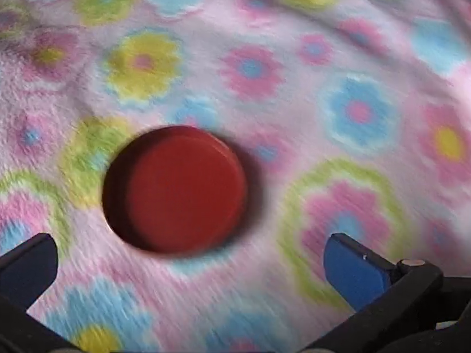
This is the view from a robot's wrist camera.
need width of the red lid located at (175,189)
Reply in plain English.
I'd say 7.5 cm.
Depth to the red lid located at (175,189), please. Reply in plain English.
Approximately 22.7 cm.
